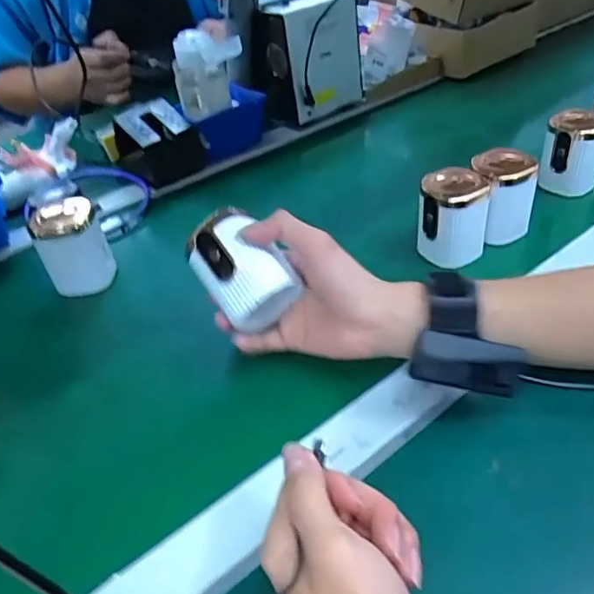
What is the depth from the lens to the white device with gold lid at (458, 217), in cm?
49.4
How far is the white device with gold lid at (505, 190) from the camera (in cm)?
51.2
